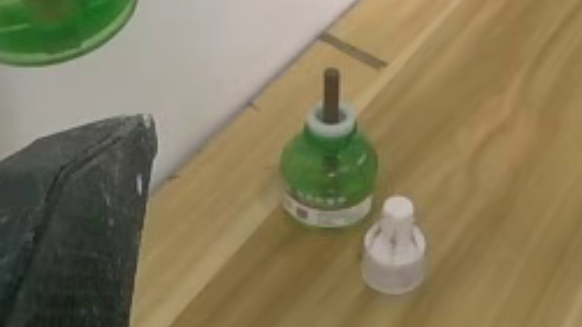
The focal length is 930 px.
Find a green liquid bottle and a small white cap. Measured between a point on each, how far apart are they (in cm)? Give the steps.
Green liquid bottle: pixel (45, 1), depth: about 19.5 cm
Small white cap: pixel (395, 249), depth: about 38.0 cm
Offset in the image plane: about 12.0 cm
Depth offset = 38.0 - 19.5 = 18.5 cm
Distance = sqrt(offset in the image plane^2 + depth offset^2) = sqrt(12.0^2 + 18.5^2) = 22.1 cm
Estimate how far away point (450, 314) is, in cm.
37.9
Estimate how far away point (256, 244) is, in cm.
40.6
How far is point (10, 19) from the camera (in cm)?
19.7
